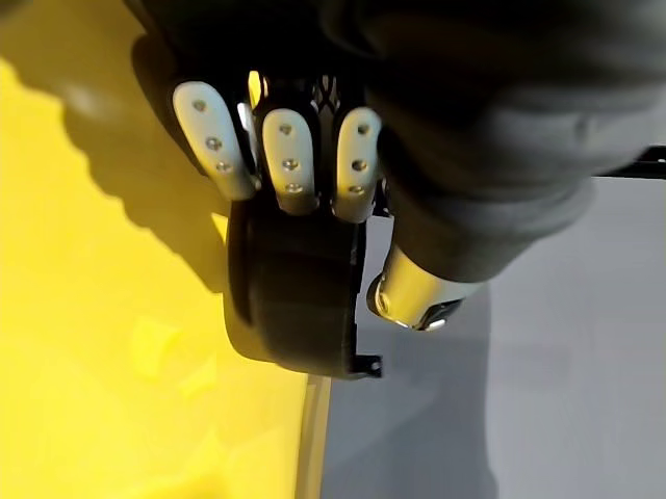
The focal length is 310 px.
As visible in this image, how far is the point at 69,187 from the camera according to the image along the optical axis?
0.132 metres

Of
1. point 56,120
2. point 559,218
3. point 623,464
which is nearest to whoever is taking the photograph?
point 559,218

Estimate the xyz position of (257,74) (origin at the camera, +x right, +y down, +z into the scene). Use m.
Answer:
(-0.025, -0.054, 0.092)

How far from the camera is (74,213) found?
13.6 cm

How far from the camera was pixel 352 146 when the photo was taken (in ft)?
0.292

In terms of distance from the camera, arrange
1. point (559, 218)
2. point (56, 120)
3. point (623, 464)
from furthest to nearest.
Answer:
point (623, 464) > point (56, 120) > point (559, 218)

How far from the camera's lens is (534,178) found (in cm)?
7.1

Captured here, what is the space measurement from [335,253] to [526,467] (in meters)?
0.663

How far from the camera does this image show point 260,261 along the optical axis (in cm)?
20.1

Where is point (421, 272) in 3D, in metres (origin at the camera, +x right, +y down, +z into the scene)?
(0.033, 0.006, 0.130)

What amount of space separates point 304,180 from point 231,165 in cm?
2.5

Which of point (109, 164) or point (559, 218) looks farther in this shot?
point (109, 164)

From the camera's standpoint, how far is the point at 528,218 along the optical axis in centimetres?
8.5

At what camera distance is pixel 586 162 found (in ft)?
0.214

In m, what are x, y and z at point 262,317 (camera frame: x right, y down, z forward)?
(-0.055, 0.041, 0.218)

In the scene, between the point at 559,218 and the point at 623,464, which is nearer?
the point at 559,218

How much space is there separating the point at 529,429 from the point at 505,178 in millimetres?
724

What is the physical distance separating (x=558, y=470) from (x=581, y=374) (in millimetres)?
190

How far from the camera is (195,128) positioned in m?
0.093

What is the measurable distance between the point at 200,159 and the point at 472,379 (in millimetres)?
688

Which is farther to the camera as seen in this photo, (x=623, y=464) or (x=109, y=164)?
(x=623, y=464)

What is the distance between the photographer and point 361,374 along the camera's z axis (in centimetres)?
24.2

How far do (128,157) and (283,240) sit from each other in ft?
0.281
